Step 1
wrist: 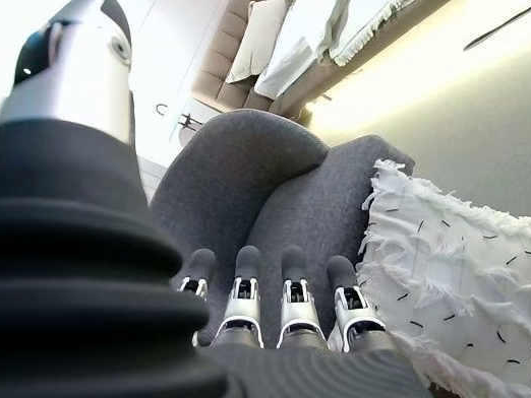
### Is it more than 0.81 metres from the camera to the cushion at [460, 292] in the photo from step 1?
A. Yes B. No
B

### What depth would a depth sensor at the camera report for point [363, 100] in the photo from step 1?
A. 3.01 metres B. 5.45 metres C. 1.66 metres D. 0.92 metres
C

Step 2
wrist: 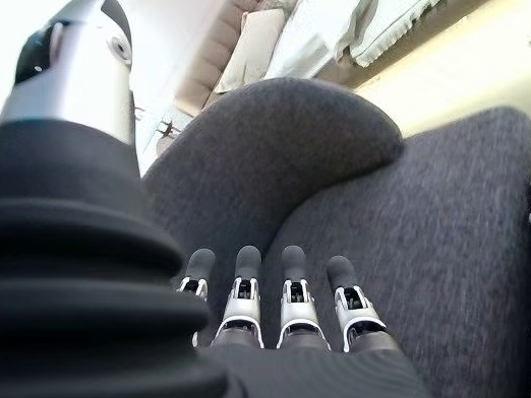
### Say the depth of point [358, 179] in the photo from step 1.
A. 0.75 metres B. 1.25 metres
A

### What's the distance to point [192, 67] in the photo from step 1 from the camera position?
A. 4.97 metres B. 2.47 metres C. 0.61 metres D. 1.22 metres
B

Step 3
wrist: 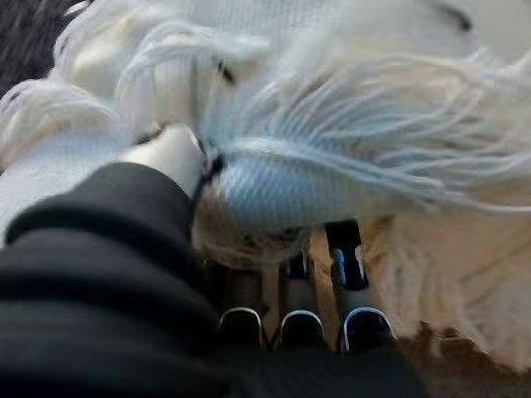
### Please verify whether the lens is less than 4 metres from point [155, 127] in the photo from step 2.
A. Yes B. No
A

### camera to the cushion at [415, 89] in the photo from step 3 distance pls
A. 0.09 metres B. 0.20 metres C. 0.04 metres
A

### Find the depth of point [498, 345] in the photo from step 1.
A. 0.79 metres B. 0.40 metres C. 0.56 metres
C

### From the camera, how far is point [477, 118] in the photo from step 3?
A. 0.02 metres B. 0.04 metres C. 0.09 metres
C

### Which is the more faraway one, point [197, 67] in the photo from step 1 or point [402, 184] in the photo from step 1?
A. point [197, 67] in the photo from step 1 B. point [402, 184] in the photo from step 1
A

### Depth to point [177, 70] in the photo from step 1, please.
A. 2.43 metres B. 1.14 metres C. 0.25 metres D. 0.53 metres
A

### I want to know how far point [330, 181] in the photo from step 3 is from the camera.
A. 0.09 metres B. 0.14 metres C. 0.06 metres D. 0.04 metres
A

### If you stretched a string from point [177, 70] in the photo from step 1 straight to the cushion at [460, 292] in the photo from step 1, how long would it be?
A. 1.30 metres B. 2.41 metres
B

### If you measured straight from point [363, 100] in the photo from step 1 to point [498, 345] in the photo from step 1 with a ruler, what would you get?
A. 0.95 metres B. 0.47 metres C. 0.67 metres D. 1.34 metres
D

